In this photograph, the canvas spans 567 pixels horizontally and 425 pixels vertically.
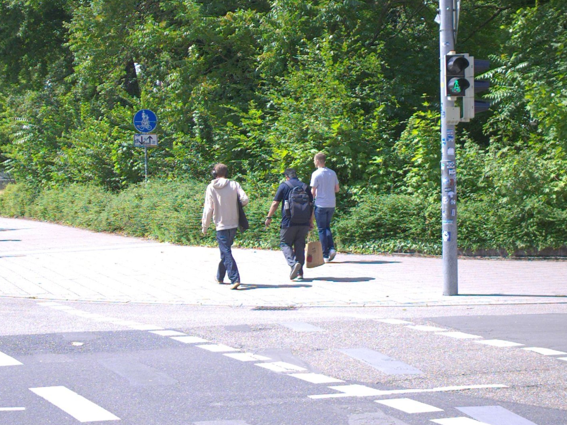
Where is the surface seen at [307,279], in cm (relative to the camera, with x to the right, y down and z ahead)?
(34, 96, 1974)

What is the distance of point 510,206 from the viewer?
23.6 m

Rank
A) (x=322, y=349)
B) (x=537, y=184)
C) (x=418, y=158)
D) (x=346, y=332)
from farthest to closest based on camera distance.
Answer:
(x=418, y=158) → (x=537, y=184) → (x=346, y=332) → (x=322, y=349)

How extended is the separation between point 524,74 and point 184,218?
7.52 metres

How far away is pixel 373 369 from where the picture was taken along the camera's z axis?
1070cm

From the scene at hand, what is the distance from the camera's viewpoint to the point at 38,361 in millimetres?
11171

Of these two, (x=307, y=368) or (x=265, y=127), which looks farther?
(x=265, y=127)

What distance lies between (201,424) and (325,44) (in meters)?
20.6

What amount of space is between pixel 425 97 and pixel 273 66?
3.25 metres

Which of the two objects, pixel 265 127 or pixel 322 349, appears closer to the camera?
pixel 322 349

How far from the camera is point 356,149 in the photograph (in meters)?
25.0

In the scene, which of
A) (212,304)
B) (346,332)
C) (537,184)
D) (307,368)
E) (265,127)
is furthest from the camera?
(265,127)

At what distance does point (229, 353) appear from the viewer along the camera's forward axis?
11743 millimetres

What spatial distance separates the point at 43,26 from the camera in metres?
48.9

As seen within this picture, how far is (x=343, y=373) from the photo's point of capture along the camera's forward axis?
10416mm

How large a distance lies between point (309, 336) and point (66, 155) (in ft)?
111

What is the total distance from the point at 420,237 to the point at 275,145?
5.95 m

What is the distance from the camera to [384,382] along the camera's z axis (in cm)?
994

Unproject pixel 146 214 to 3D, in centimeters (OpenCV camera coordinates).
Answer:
(-325, 6, 3230)

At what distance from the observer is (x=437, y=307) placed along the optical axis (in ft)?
55.7

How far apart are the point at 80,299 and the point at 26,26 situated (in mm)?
34475

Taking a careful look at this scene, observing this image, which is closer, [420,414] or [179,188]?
[420,414]

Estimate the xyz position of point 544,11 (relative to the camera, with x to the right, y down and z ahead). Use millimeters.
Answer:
(5090, -3906, 26748)
